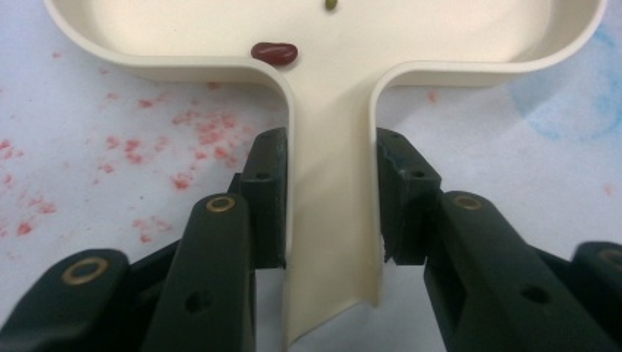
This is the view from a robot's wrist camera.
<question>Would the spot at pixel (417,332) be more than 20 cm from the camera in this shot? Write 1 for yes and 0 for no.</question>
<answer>0</answer>
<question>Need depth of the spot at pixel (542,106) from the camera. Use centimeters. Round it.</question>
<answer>12 cm from the camera.</answer>
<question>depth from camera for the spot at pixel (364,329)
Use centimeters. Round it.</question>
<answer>Around 10 cm.</answer>
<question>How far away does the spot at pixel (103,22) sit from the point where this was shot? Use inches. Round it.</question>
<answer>Estimated at 4 in.</answer>
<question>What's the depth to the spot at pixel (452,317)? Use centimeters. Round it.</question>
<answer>Roughly 6 cm.</answer>
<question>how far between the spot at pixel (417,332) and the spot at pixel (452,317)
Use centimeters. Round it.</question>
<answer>Best guess: 5 cm.</answer>
